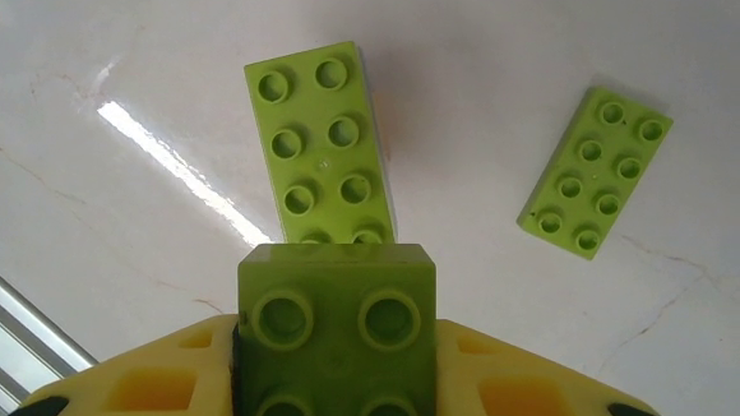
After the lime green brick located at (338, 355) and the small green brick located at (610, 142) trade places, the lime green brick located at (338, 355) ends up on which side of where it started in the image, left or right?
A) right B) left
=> A
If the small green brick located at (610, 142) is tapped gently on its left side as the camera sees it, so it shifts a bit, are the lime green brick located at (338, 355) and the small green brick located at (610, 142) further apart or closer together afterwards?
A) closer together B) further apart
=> B
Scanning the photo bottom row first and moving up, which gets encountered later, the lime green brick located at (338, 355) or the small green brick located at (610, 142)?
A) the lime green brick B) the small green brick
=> B
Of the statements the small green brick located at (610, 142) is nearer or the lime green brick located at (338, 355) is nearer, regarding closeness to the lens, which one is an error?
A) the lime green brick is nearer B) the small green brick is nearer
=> B
